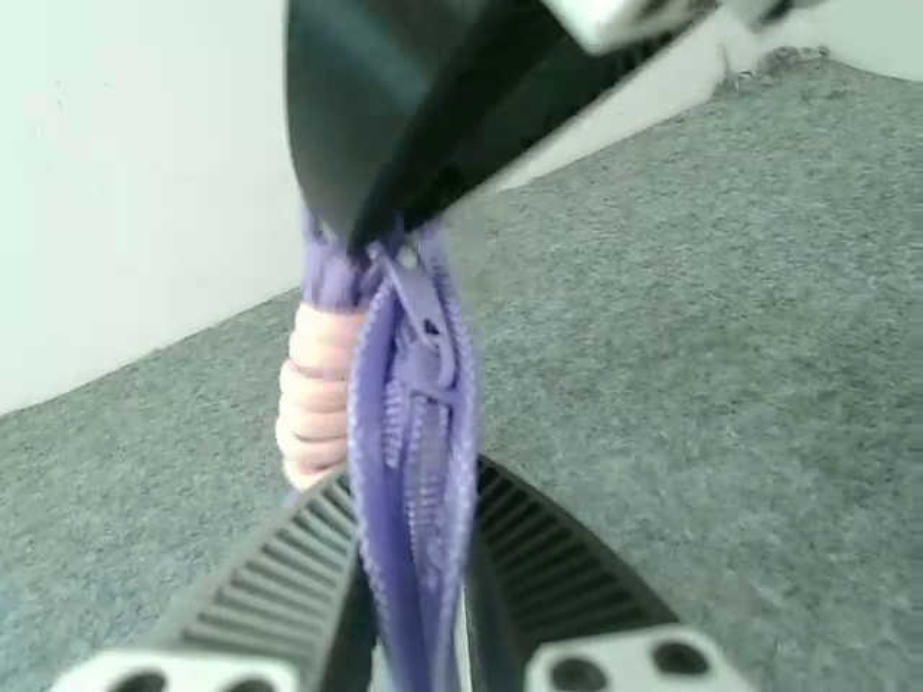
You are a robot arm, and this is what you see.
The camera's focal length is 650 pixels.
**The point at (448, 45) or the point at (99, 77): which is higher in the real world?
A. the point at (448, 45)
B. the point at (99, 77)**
A

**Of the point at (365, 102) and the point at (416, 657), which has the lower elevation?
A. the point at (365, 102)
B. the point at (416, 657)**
B

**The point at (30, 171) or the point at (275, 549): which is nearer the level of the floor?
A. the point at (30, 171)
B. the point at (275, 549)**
A

